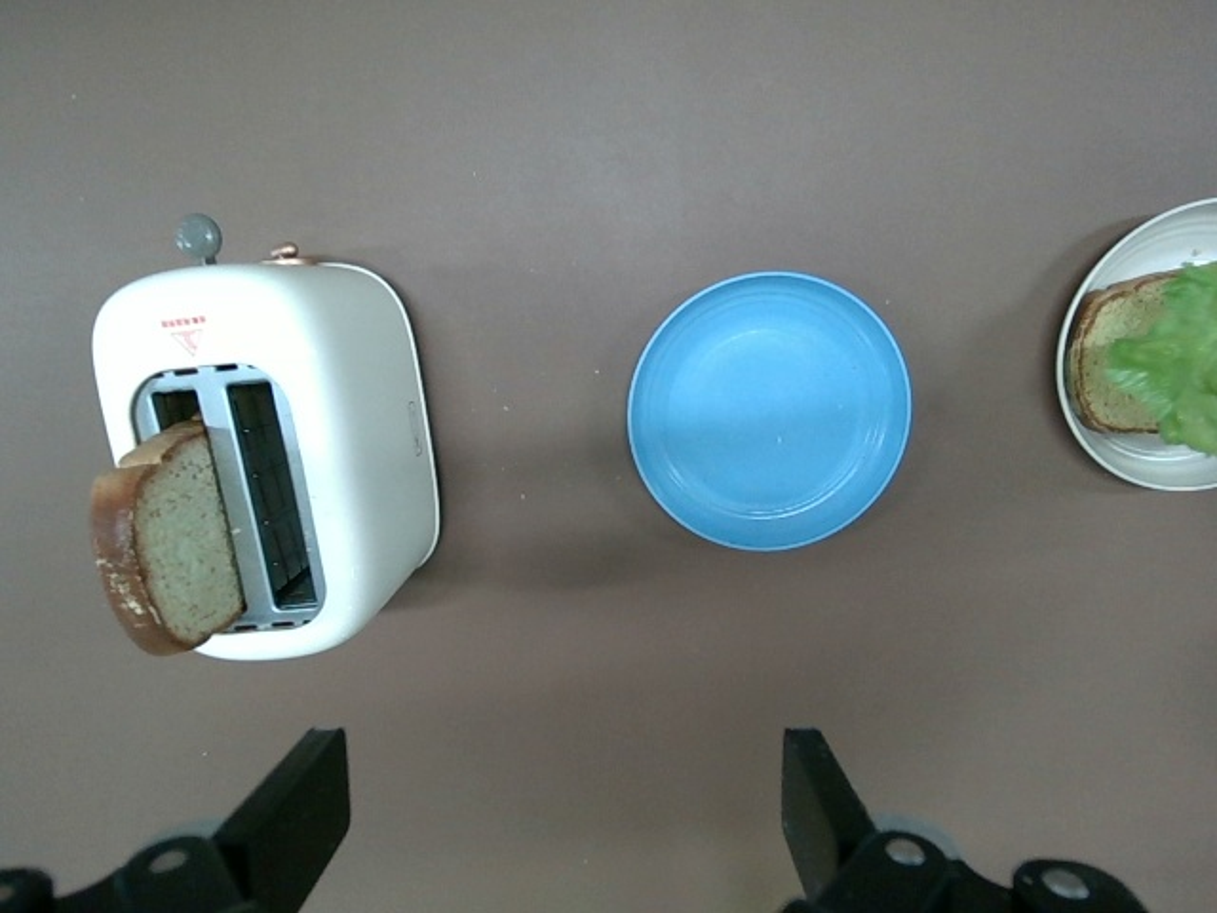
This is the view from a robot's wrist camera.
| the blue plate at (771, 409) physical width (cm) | 20 |
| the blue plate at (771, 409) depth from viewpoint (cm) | 53 |
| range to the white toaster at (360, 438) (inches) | 16 |
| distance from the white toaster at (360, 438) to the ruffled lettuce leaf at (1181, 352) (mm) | 493 |
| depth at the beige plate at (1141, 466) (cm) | 53 |
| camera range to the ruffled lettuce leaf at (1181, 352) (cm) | 44 |
